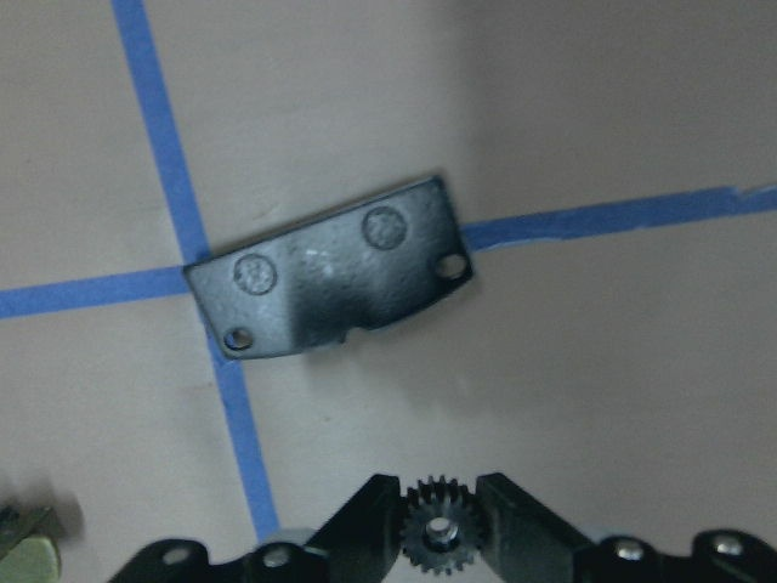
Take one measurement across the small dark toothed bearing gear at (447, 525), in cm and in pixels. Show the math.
Real size ≈ 1.9 cm
Endpoints: (403, 525), (482, 525)
Apparent size = 482 − 403 = 79 px
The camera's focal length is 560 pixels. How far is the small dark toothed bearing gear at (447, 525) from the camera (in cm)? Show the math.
Distance = focal length × real size / apparent size = 560 × 1.9 / 79 = 13.5 cm
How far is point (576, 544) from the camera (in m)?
0.107
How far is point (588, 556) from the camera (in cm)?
10.3
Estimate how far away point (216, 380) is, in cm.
20.2
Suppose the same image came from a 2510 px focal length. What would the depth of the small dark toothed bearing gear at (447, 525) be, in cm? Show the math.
Distance = focal length × real size / apparent size = 2510 × 1.9 / 79 = 60.4 cm
